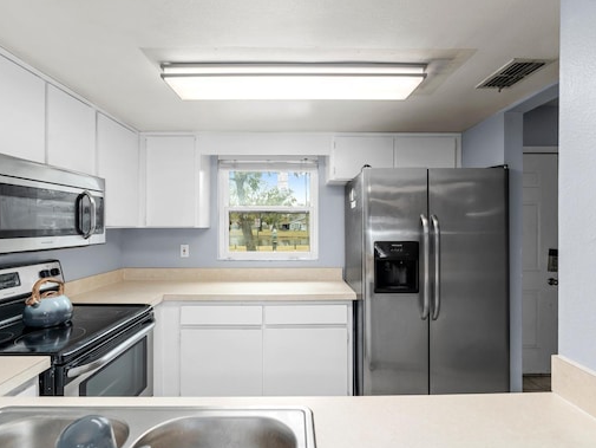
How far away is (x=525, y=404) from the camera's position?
3.31ft

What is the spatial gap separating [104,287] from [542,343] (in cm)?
363

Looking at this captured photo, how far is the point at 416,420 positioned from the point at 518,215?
1996 millimetres

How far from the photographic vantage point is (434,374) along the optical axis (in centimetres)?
244

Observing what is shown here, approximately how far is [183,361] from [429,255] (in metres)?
1.80

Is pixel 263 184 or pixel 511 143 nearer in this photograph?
pixel 511 143

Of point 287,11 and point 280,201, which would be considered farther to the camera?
point 280,201

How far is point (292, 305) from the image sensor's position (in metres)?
2.70

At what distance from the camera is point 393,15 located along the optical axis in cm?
138

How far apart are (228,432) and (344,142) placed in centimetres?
243

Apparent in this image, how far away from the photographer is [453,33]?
4.97ft

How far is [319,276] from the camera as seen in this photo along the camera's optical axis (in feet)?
11.0

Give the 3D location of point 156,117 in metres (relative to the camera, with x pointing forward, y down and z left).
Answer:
(2.65, -0.73, 0.98)

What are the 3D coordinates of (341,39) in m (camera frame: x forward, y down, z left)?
(1.55, -0.74, -0.18)

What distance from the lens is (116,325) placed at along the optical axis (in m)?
1.90

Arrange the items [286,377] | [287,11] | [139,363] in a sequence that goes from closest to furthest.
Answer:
[287,11] → [139,363] → [286,377]

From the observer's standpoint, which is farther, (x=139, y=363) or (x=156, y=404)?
(x=139, y=363)

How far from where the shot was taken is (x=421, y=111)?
8.17ft

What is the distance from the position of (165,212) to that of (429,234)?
1969 mm

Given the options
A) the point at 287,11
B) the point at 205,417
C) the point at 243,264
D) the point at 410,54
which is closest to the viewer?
the point at 205,417

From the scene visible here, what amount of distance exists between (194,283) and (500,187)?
94.4 inches

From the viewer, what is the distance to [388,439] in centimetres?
84

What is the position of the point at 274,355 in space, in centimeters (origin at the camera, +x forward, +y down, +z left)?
(267, 91, 17)
